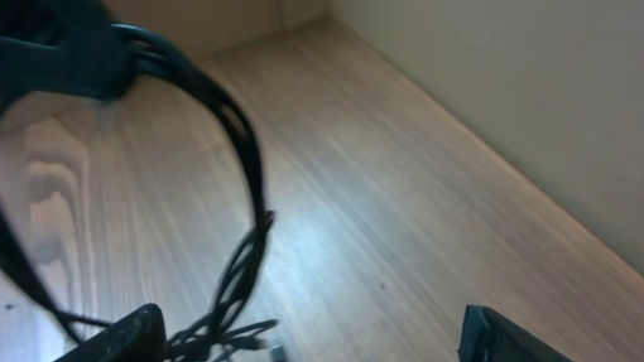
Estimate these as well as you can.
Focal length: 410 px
Q: Estimate how far pixel (578, 18) lies from pixel (488, 33) in the physical scene. Measure in cm. Leave out the unit.
A: 12.9
Q: Who's closer to the camera, pixel (438, 48) or pixel (448, 212)?
A: pixel (448, 212)
Q: Find the depth of pixel (477, 165). Measure in cm. Leave out the unit.
A: 59.9
Q: What's the length of the vector from pixel (638, 207) to pixel (404, 289) (cm)? Leave out the unit.
A: 27.6
Q: Is pixel (578, 18) in excess of 70cm from the lens?
A: Nope
Q: Depth reading at pixel (638, 207) (cm)? Leave out the unit.
A: 45.7
Q: How far away from the viewer does pixel (488, 33) sit (cm)? Leave out the unit.
A: 53.8
